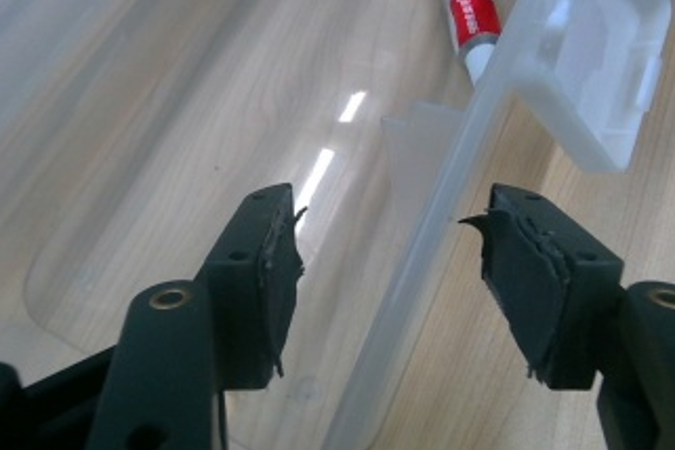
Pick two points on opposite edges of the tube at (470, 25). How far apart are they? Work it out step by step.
Physical size ≈ 2.1 cm
Edges: (451, 31), (498, 19)
Apparent size = √((498 - 451)² + (31 - 19)²) = 49 px
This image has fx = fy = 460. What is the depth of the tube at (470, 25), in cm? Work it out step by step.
Depth = focal length · physical size / apparent size = 460 · 2.1 / 49 = 19.7 cm
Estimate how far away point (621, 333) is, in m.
0.07
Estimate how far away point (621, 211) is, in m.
0.18
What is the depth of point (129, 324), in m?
0.07
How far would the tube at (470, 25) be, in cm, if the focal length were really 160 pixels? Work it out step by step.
Depth = focal length · physical size / apparent size = 160 · 2.1 / 49 = 6.9 cm
